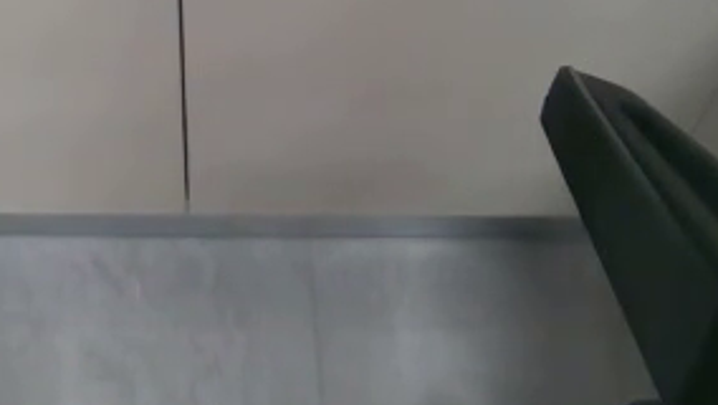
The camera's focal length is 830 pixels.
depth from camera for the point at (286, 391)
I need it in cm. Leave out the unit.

75.5

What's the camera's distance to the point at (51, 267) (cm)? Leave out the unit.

78.4

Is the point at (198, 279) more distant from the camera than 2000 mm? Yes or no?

no

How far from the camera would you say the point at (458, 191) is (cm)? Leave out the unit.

74.4

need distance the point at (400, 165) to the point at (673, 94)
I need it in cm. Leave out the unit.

20.7

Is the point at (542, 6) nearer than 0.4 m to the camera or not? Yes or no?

no

